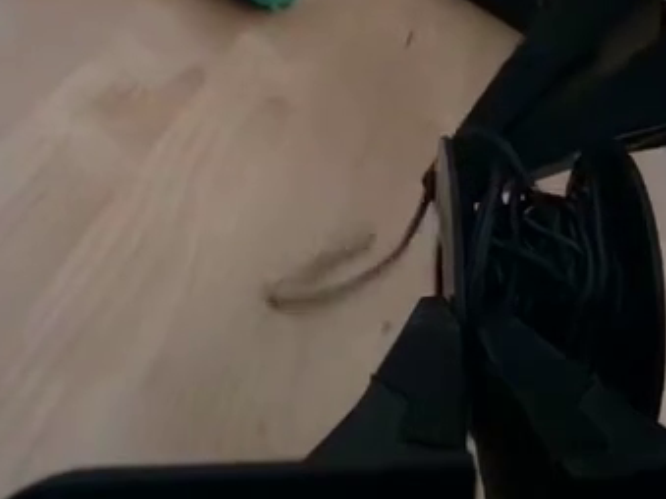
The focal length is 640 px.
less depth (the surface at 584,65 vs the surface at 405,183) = surface at 584,65
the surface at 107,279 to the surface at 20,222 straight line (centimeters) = 3
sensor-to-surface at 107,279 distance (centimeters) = 22
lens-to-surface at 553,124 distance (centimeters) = 15
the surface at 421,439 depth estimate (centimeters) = 6
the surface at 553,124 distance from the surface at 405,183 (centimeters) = 18
